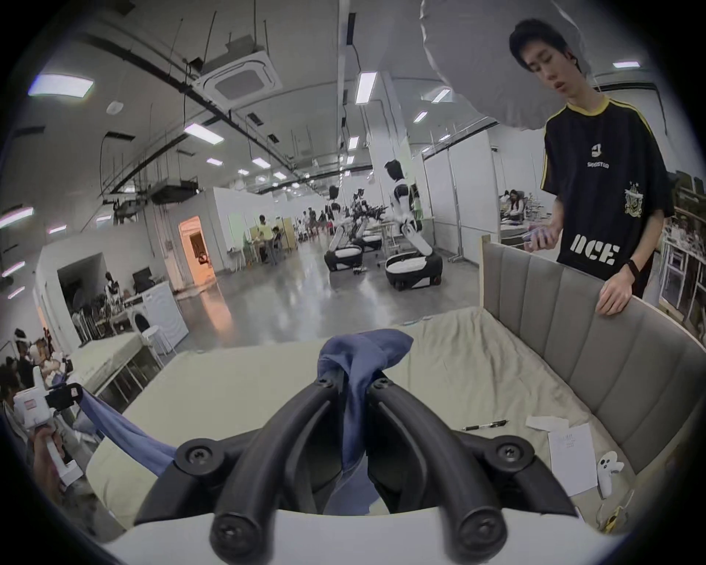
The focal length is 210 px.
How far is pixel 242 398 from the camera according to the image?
69.6cm

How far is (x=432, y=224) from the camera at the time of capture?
4030 mm

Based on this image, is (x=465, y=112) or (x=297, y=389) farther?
(x=465, y=112)

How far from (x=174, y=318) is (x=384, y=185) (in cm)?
570.2

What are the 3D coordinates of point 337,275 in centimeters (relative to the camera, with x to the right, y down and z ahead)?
(-28.4, -13.3, 377.6)

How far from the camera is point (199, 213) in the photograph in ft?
19.137

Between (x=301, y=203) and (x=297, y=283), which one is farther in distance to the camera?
(x=301, y=203)

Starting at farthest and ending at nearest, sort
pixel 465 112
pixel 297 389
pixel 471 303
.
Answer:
pixel 465 112 → pixel 471 303 → pixel 297 389

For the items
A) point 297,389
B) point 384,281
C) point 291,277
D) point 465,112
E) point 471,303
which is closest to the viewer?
point 297,389

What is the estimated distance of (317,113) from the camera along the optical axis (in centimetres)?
581.7

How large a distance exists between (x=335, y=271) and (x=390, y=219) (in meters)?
2.035

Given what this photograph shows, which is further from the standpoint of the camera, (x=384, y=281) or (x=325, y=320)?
(x=384, y=281)

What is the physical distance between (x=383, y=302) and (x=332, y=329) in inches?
26.81

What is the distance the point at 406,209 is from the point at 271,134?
772.8 cm

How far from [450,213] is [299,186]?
235.68 inches

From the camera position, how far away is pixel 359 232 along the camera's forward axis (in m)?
5.023

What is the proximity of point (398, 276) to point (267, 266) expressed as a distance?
15.853 feet

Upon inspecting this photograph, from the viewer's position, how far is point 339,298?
2778 millimetres

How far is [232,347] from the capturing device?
2.029 m

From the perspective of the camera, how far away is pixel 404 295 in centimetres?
242.1

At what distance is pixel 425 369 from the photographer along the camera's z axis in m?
0.705

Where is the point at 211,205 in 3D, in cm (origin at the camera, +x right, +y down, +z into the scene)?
(-485.2, -267.3, 580.6)

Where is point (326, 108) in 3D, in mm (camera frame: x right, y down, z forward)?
(-922, -6008, 5552)
